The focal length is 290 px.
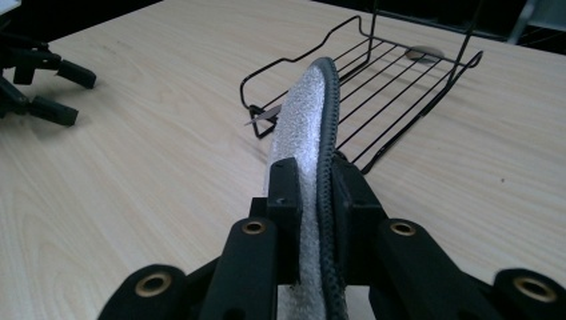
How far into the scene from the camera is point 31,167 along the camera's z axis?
0.30 metres

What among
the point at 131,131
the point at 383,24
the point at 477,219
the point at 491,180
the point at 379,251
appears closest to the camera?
the point at 379,251

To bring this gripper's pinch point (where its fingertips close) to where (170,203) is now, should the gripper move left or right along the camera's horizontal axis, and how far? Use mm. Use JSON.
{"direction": "left", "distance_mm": 105}

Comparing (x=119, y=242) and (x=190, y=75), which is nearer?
(x=119, y=242)

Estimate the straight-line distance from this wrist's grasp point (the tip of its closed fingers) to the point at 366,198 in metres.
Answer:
0.04

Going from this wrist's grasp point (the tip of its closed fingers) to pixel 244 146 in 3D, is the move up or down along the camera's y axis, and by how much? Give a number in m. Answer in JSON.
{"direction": "up", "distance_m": 0.023}

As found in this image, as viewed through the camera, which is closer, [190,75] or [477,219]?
[477,219]

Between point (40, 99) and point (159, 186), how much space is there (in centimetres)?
17.8

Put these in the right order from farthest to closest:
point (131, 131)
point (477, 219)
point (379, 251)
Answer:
point (131, 131), point (477, 219), point (379, 251)

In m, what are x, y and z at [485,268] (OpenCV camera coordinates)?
(0.133, 0.071, 0.188)

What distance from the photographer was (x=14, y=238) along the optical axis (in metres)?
0.24

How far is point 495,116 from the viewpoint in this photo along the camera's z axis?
0.28 m

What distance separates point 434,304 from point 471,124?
288 mm

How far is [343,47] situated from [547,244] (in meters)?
0.32

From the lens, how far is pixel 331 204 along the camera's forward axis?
9.1 cm

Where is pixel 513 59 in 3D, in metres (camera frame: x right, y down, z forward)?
(0.282, -0.124, 0.350)

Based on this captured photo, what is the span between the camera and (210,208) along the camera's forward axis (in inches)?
9.48

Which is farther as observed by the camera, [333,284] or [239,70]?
[239,70]

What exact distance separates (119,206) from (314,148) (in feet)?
0.71

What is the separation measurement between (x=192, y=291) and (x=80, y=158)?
1.004 ft

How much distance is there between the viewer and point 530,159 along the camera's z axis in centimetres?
24.6

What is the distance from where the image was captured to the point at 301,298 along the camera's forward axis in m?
0.08

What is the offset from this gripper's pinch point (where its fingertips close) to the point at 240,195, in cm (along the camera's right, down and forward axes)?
(-4.4, 2.1, 13.5)

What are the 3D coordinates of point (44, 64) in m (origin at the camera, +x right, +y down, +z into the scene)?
(-0.288, -0.117, 0.350)

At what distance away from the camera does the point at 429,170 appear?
0.25m

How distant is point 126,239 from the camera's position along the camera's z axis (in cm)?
22.9
